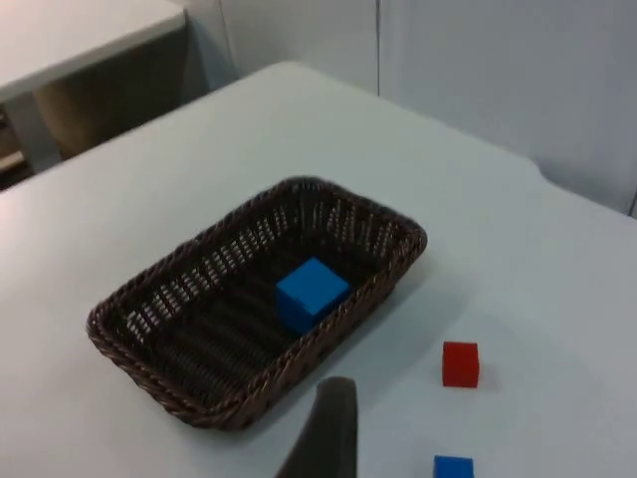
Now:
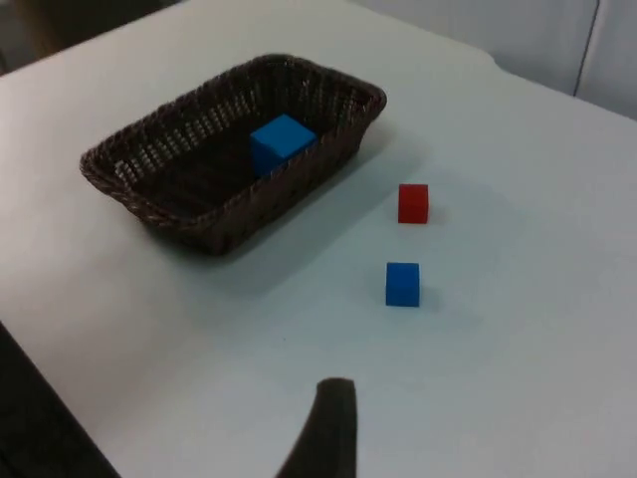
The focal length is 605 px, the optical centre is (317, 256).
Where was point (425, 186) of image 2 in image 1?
[474, 345]
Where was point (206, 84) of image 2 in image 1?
[228, 217]
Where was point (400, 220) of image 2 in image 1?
[445, 383]
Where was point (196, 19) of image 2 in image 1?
[218, 117]
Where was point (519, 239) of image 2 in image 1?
[585, 414]
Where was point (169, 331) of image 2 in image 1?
out of view
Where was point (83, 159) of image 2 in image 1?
[90, 317]
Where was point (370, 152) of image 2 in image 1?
[408, 287]
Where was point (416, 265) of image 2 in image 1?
[469, 460]
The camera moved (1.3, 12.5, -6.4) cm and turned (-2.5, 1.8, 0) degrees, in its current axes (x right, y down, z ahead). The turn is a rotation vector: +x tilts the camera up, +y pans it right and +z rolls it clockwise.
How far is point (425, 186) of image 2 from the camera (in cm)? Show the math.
Match in image 1: (474, 345)
Lens distortion: small
Without the rotation = (474, 345) rotated by (2.5, -1.8, 0) degrees = (453, 318)
Disparity in y = 318 - 186 = 132 px
Pixels from centre = 318 - 256 = 62 px
Depth = (focal length * move down - pixels from centre * move ahead) / disparity = (605 * 12.5 - 62 * (-6.4)) / 132 = (7562.5 - (-396.8)) / 132 = 7959.3 / 132 = 60.3 cm
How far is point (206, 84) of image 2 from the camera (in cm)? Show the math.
Match in image 1: (228, 217)
Lens distortion: small
Without the rotation = (228, 217) rotated by (2.5, -1.8, 0) degrees = (208, 190)
Disparity in y = 190 - 84 = 106 px
Pixels from centre = 190 - 256 = -66 px
Depth = (focal length * move down - pixels from centre * move ahead) / disparity = (605 * 12.5 - (-66) * (-6.4)) / 106 = (7562.5 - 422.4) / 106 = 7140.1 / 106 = 67.4 cm
